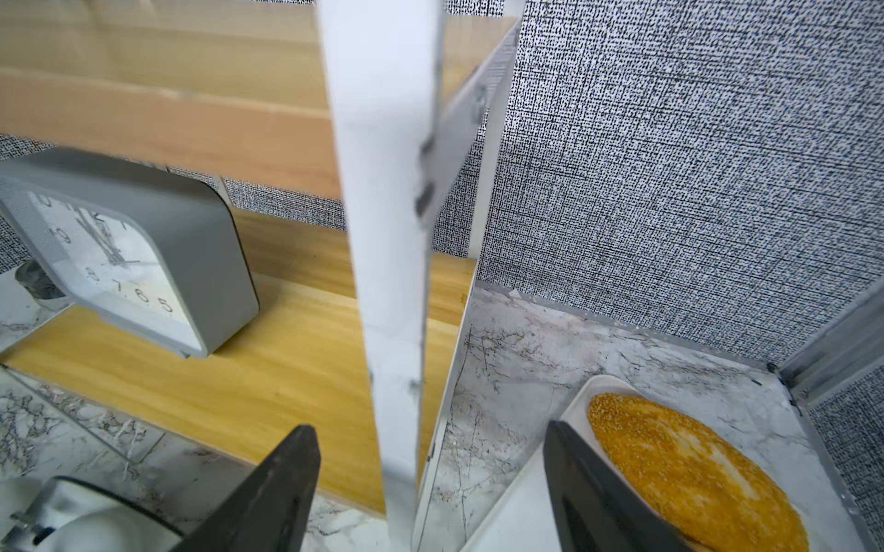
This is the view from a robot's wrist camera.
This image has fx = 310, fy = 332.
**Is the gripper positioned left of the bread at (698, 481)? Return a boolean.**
True

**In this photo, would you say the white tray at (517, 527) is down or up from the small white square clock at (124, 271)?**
Down.

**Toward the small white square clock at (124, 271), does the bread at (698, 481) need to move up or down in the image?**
Up.

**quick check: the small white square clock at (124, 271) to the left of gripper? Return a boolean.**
True

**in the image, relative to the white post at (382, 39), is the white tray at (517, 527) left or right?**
Right.

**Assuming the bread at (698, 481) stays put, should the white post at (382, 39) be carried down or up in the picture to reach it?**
Down.

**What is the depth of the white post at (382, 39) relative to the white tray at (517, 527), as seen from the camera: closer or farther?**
Closer.

